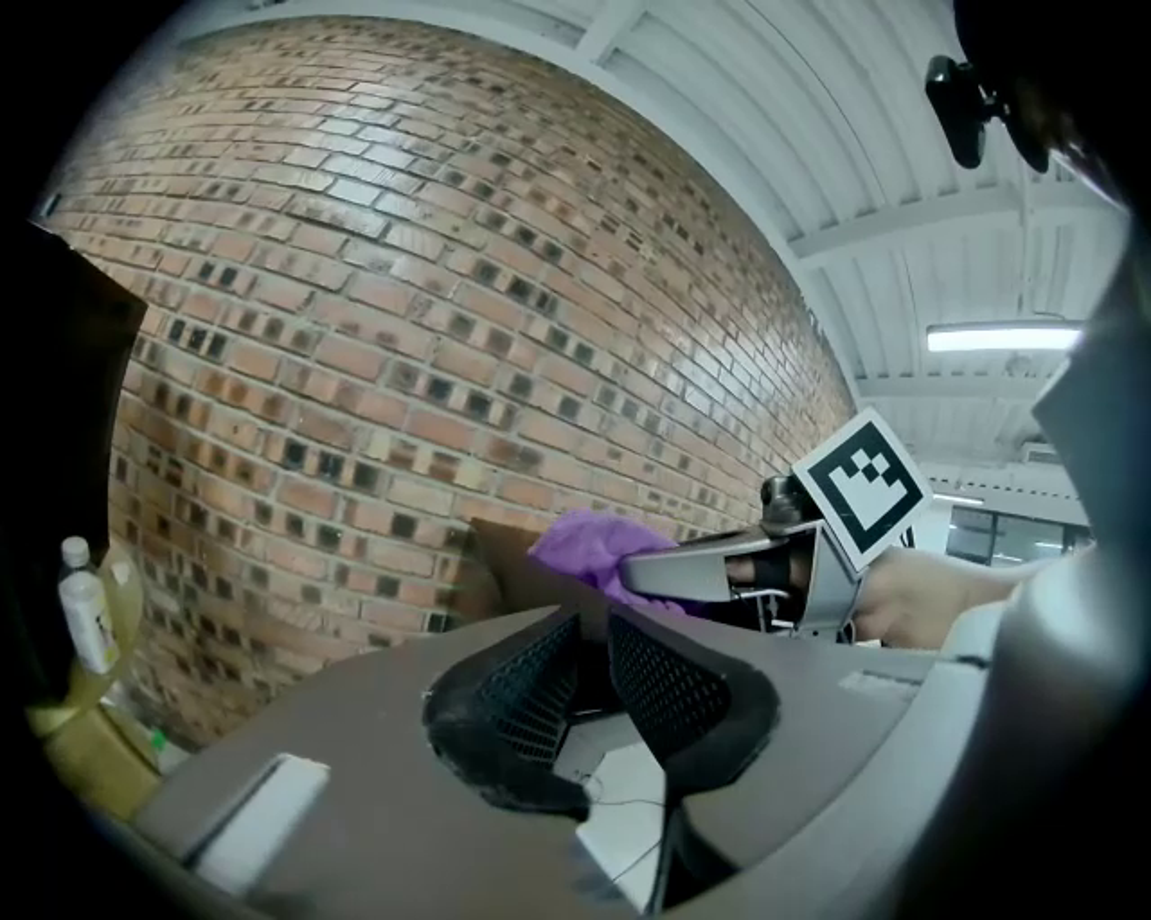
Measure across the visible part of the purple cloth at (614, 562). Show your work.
True size ≈ 5.6 cm
Edges: (602, 589), (633, 521)
Size in the image = √((633 - 602)² + (589 - 521)²) = 75 px
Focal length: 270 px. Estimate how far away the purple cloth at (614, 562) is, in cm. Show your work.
Distance from the camera = focal length × true size / size in the image = 270 × 5.6 / 75 = 20.2 cm
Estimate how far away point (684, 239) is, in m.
0.657
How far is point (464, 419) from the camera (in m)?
0.450
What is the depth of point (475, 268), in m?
0.425
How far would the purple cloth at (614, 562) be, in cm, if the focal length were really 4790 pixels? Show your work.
Distance from the camera = focal length × true size / size in the image = 4790 × 5.6 / 75 = 357.7 cm
